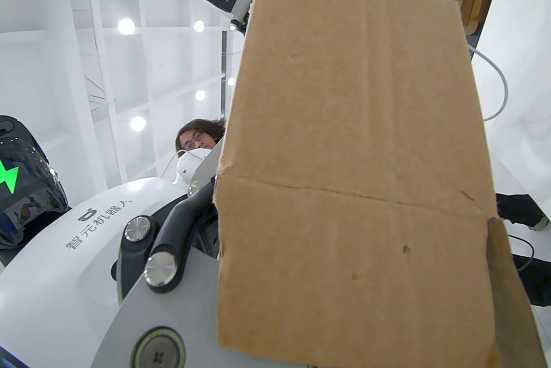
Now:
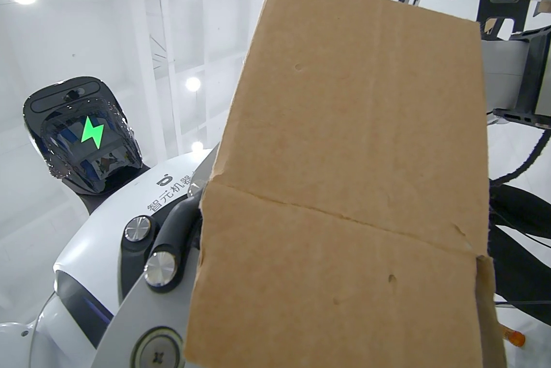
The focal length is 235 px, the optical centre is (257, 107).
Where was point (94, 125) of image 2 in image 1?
[7, 167]
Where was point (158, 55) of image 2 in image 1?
[95, 97]
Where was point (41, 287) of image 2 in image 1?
out of view
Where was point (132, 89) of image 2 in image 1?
[65, 137]
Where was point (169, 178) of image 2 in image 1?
[93, 211]
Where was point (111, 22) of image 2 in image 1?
[38, 66]
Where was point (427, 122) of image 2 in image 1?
moved
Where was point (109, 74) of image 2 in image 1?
[37, 122]
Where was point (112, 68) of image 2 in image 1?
[39, 115]
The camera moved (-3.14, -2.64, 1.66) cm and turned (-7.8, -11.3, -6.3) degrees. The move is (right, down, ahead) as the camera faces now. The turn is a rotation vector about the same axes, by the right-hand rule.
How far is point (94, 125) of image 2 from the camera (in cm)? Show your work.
In image 1: (7, 167)
Lens distortion: too large to triangulate
Estimated depth ≈ 39.3 cm
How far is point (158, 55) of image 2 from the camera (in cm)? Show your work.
In image 1: (95, 97)
Lens distortion: small
Without the rotation = (95, 97) rotated by (7.8, 11.3, 6.3) degrees = (157, 53)
Shift in y = 53 - 55 = -2 px, too small to triangulate
Estimated depth ≈ 268.3 cm
